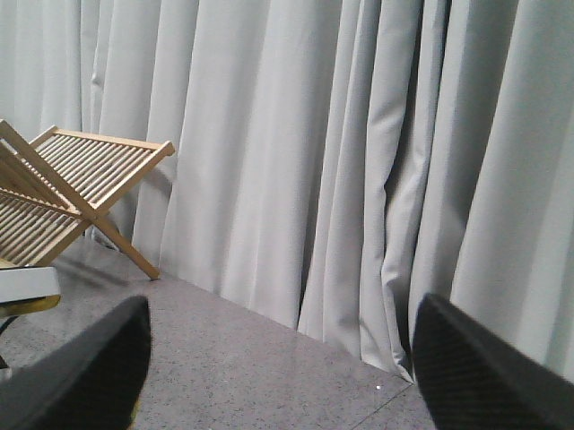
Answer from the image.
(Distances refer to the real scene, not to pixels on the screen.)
Q1. How far is pixel (454, 176) to pixel (210, 365)? Roughly is fine. Answer in a sentence.
A1. Taking depth into account, pixel (454, 176) and pixel (210, 365) are 0.39m apart.

Q2. Range to pixel (401, 344)? Roughly is fine. Answer in a sentence.
A2. Seen from the camera, pixel (401, 344) lies at a depth of 0.59m.

Q3. pixel (272, 48) further than 1m from cam
(Y/N)
A3. N

Q4. How much larger is the depth of pixel (247, 109) than that of pixel (210, 365)? Roughly is fine. Answer in a sentence.
A4. How much farther pixel (247, 109) is than pixel (210, 365) from the camera: 0.26m.

Q5. How far back from the lens is pixel (454, 176)? Roughly is fine. Answer in a sentence.
A5. The depth of pixel (454, 176) is 0.54m.

Q6. closest to cam between pixel (55, 73) and pixel (366, 64)? Answer in a sentence.
A6. Comparing pixel (55, 73) and pixel (366, 64), the smaller distance from the camera belongs to pixel (366, 64).

Q7. Quick check: how far is pixel (366, 64) from pixel (247, 109)? Roughly is fine. Answer in a sentence.
A7. The segment joining pixel (366, 64) and pixel (247, 109) has a length of 0.28m.

Q8. How far do you reckon pixel (272, 48) is from pixel (401, 344)? Roughly is fine. Answer in a sentence.
A8. From pixel (272, 48) to pixel (401, 344) it is 0.51m.

